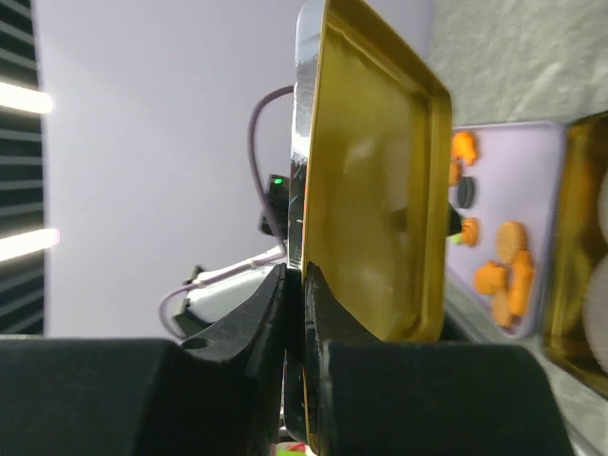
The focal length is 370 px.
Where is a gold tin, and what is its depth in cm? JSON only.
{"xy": [581, 246], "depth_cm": 26.3}
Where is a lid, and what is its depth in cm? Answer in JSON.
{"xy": [372, 111], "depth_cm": 18.8}
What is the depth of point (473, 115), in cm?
53.9
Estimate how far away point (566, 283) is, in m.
0.269
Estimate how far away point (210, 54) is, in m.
0.814
